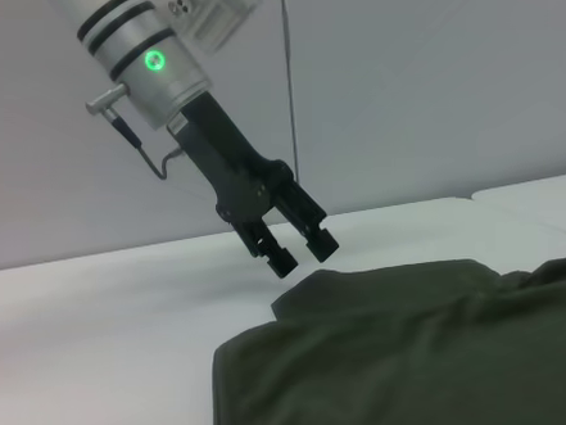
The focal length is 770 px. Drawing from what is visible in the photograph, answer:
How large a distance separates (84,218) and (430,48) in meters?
0.426

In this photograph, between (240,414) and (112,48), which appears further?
(112,48)

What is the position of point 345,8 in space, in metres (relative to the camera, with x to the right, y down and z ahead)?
(0.069, -0.223, 0.845)

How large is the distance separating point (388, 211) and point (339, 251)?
5.96 inches

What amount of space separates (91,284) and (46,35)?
0.241 m

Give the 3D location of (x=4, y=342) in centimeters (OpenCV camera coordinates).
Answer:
(-20.9, 9.8, 61.2)

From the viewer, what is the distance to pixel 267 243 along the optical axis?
65.9 cm

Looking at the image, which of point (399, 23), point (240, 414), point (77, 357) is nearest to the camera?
point (240, 414)

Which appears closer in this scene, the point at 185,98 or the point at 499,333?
the point at 499,333

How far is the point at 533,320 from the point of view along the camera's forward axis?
0.516 metres

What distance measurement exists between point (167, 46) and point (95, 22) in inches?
2.07

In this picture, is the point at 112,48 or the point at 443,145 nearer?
the point at 112,48

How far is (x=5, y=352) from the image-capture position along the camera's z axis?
0.592 m

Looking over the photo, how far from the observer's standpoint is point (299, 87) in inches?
33.51

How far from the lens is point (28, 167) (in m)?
0.785

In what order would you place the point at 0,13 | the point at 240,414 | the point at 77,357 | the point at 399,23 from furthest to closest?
the point at 399,23 > the point at 0,13 > the point at 77,357 > the point at 240,414

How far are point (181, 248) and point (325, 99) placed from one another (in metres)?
0.228

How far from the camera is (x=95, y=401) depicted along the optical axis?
19.72 inches

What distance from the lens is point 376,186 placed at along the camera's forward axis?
2.978 ft

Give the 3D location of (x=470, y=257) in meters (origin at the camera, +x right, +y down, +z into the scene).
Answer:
(0.169, 0.041, 0.691)

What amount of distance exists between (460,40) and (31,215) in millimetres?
507

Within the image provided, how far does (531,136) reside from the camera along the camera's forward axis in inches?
37.63

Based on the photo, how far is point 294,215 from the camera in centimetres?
63.7
